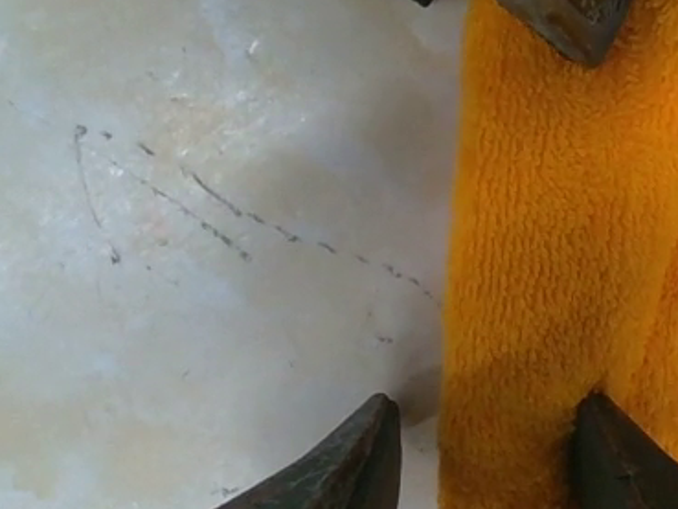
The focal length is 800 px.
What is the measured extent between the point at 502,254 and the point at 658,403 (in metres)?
0.04

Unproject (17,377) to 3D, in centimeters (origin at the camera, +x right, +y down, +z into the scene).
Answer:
(-5.4, 2.2, 15.2)

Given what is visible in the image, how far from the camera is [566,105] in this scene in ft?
0.40

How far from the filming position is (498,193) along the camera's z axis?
12.5 centimetres

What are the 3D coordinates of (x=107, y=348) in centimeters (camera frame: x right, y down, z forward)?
(-3.9, 1.7, 15.0)

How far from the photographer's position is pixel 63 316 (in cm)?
14.9

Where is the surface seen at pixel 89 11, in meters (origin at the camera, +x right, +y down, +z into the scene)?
(-0.038, -0.038, 0.137)

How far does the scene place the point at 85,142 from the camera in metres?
0.14

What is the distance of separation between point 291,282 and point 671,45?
7.6 cm

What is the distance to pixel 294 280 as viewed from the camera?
14.6 cm

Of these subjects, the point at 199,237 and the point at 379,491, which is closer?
the point at 379,491

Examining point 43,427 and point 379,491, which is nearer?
point 379,491

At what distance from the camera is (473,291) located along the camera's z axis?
0.424 ft

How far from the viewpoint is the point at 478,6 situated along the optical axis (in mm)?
126

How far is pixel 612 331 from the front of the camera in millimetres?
129

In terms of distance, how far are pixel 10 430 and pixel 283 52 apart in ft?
0.27

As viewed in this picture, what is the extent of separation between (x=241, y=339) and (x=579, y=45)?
8.1 cm

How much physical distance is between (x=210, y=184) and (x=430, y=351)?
0.160 feet

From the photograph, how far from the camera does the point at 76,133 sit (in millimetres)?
141

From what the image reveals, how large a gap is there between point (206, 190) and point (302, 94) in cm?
2.3

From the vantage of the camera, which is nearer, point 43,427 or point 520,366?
point 520,366
